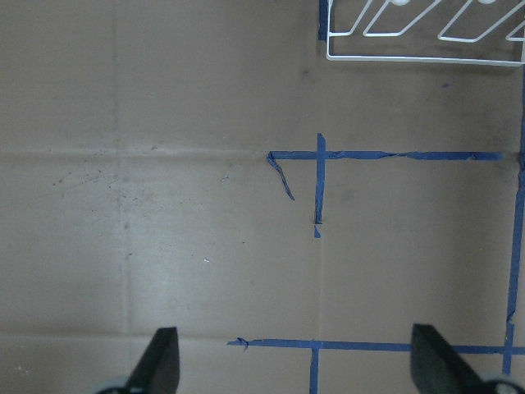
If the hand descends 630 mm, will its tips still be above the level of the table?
No.
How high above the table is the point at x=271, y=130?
It's 0 mm up.
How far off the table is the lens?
The camera is at 469 mm.
